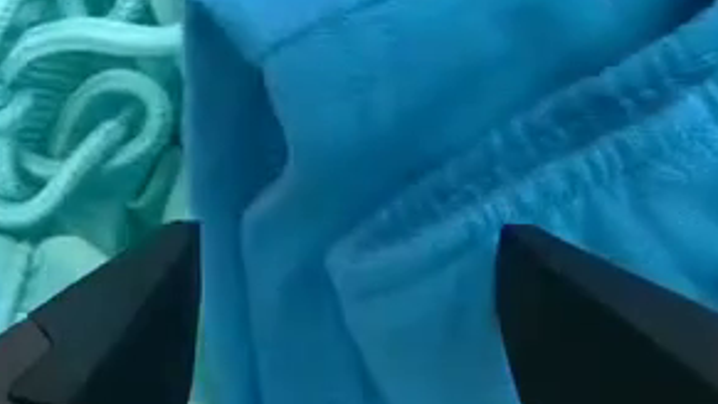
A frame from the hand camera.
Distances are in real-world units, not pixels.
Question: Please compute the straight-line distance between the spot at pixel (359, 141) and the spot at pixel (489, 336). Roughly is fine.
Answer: 3 centimetres

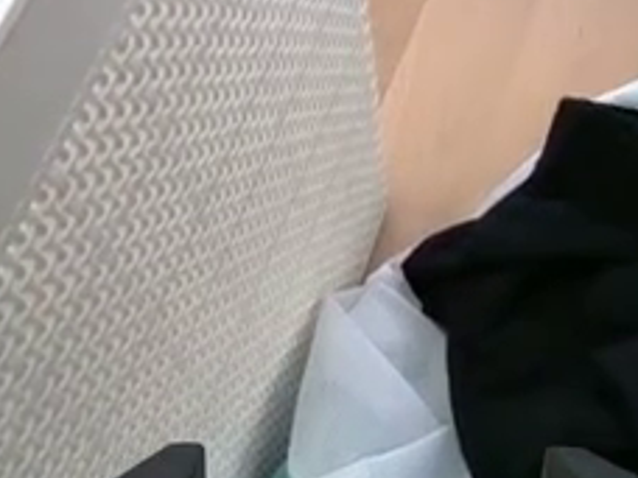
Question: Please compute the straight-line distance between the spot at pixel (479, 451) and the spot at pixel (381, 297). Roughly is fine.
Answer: 7 centimetres

